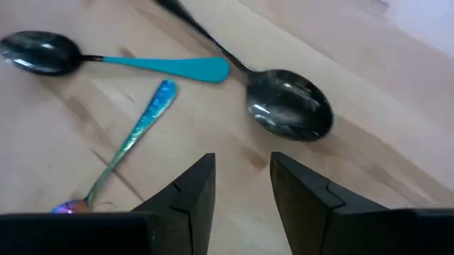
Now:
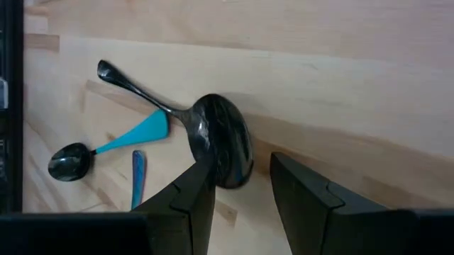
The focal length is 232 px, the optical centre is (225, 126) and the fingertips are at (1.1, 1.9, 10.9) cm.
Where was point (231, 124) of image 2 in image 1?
[317, 105]
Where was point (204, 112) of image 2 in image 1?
[288, 85]
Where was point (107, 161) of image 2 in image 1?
[107, 74]
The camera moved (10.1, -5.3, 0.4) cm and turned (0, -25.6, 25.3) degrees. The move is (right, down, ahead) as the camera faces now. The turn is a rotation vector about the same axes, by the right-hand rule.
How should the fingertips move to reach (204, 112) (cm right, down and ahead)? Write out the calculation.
Match in image 1: (288, 85)
Lens distortion: small
With the camera's turn undone = (288, 85) rotated by (0, 25.6, -25.3) degrees = (387, 20)
Shift in x = 387 - 204 = 183 px
Pixels from centre = 387 - 225 = 162 px
Depth = (focal length * move right - pixels from centre * move ahead) / shift = (232 * 10.1 - 162 * 0.4) / 183 = (2343.2 - 64.8) / 183 = 2278.4 / 183 = 12.5 cm
Right of the camera = (x - centre x) * depth / focal length = (204 - 225) * 12.5 / 232 = -1.1 cm
Down from the camera = (y - centre y) * depth / focal length = (112 - 126) * 12.5 / 232 = -0.8 cm
Offset = (right, down, depth) - fingertips = (-1.1, -0.8, 12.5) - (1.1, 1.9, 10.9) = (-2.2, -2.7, 1.6) cm
Between the fingers? no
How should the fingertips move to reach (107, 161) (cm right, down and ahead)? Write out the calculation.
Match in image 1: (107, 74)
Lens distortion: small
With the camera's turn undone = (107, 74) rotated by (0, 25.6, -25.3) degrees = (207, 108)
Shift in x = 207 - 107 = 100 px
Pixels from centre = 207 - 225 = -18 px
Depth = (focal length * move right - pixels from centre * move ahead) / shift = (232 * 10.1 - (-18) * 0.4) / 100 = (2343.2 - (-7.2)) / 100 = 2350.4 / 100 = 23.5 cm
Right of the camera: about -12.1 cm
Down from the camera: about 3.6 cm
Offset = (right, down, depth) - fingertips = (-12.1, 3.6, 23.5) - (1.1, 1.9, 10.9) = (-13.2, 1.7, 12.6) cm
Between the fingers? no
